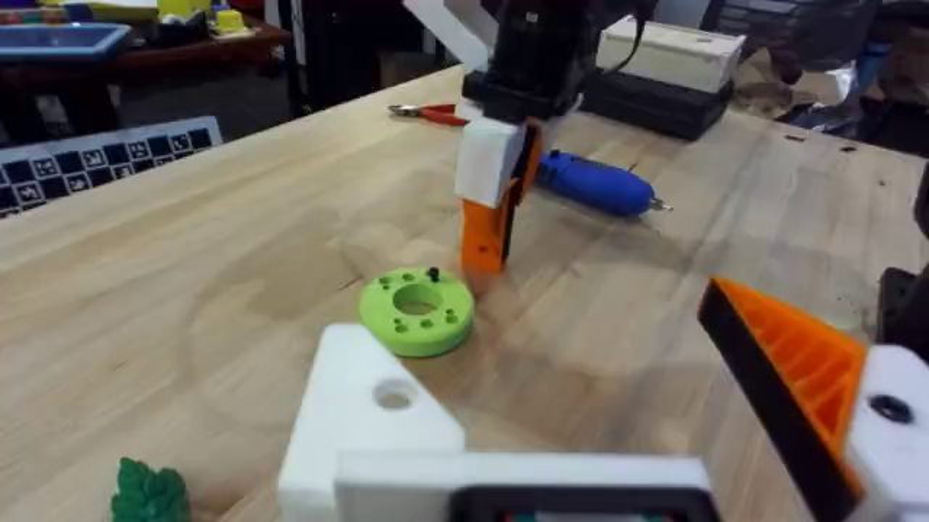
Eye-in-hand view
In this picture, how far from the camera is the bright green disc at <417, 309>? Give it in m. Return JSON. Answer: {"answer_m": 0.425}
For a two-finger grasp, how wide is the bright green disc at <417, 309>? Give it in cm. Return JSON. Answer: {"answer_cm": 8.5}
